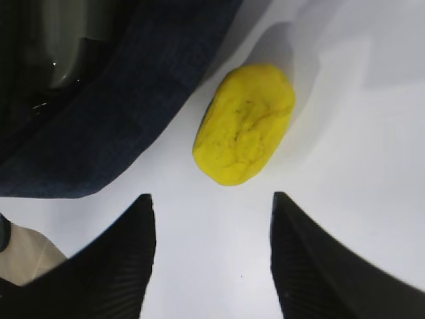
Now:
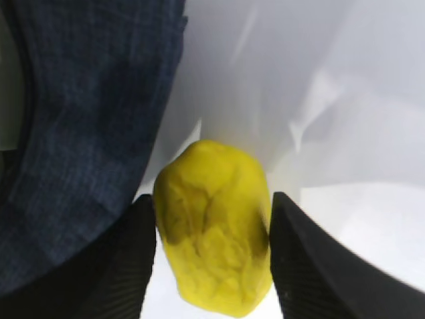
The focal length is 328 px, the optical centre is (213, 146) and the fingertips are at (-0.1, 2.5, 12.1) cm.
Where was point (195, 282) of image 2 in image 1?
[220, 153]
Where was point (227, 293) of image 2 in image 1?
[235, 170]
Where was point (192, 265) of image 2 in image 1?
[226, 143]
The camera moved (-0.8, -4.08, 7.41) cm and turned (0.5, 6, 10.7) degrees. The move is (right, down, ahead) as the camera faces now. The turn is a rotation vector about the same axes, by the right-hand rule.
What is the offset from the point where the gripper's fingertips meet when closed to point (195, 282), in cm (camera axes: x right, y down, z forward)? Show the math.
In image 1: (220, 153)
Lens distortion: small
Corrected for the turn = (220, 153) rotated by (-0.5, -6, -10.7) degrees = (187, 158)
Parallax in y = 158 - 282 = -124 px
Pixels from centre = 158 - 146 = 12 px
Depth = (focal length × move down - pixels from centre × move ahead) / parallax = (328 × (-4.08) - 12 × 7.41) / (-124) = (-1338.24 - 88.92) / (-124) = -1427.16 / (-124) = 11.5 cm
Right of the camera = (x - centre x) × depth / focal length = (195 - 213) × 11.5 / 328 = -0.6 cm
Down from the camera = (y - centre y) × depth / focal length = (282 - 146) × 11.5 / 328 = 4.8 cm
From the fingertips = (right, down, depth) - fingertips = (-0.6, 4.8, 11.5) - (-0.1, 2.5, 12.1) = (-0.5, 2.3, -0.6) cm
Between the fingers? maybe
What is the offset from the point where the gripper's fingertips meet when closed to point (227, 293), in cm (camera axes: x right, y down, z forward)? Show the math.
In image 1: (235, 170)
Lens distortion: small
Corrected for the turn = (235, 170) rotated by (-0.5, -6, -10.7) degrees = (205, 172)
Parallax in y = 172 - 293 = -121 px
Pixels from centre = 172 - 146 = 26 px
Depth = (focal length × move down - pixels from centre × move ahead) / parallax = (328 × (-4.08) - 26 × 7.41) / (-121) = (-1338.24 - 192.66) / (-121) = -1530.9 / (-121) = 12.7 cm
Right of the camera = (x - centre x) × depth / focal length = (227 - 213) × 12.7 / 328 = 0.5 cm
Down from the camera = (y - centre y) × depth / focal length = (293 - 146) × 12.7 / 328 = 5.7 cm
From the fingertips = (right, down, depth) - fingertips = (0.5, 5.7, 12.7) - (-0.1, 2.5, 12.1) = (0.6, 3.2, 0.6) cm
Between the fingers? no
